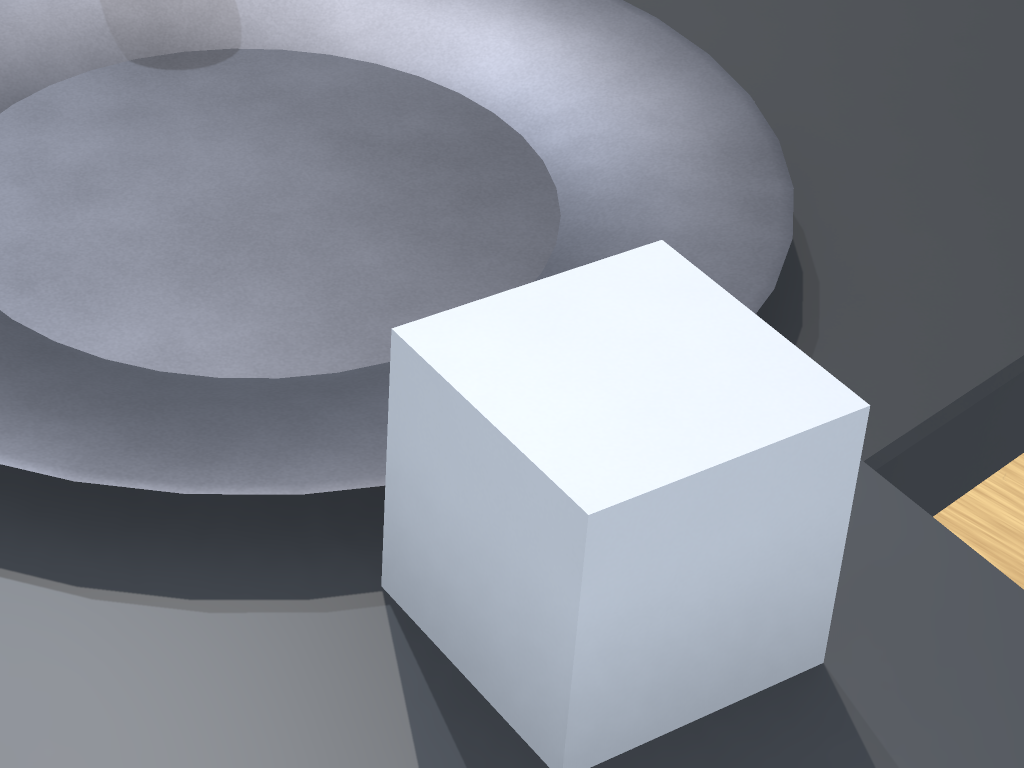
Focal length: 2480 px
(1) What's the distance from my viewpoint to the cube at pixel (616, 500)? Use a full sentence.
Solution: The camera is separated from the cube at pixel (616, 500) by 38.0 cm.
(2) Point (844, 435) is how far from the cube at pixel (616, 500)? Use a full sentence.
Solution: The vector from the cube at pixel (616, 500) to point (844, 435) has a length of 4.6 cm.
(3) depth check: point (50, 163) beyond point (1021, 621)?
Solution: Yes
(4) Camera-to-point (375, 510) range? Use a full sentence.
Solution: Relative to the camera, point (375, 510) sits at a depth of 46.4 cm.
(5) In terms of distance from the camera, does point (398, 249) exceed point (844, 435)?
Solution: Yes
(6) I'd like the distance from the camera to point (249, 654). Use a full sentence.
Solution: Along the camera's viewing axis, point (249, 654) is 43.0 cm out.
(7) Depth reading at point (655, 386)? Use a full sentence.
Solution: In camera coordinates, point (655, 386) has a depth of 40.4 cm.
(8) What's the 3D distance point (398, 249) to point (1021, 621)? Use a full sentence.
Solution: The estimated distance from point (1021, 621) to point (398, 249) is 15.8 cm.
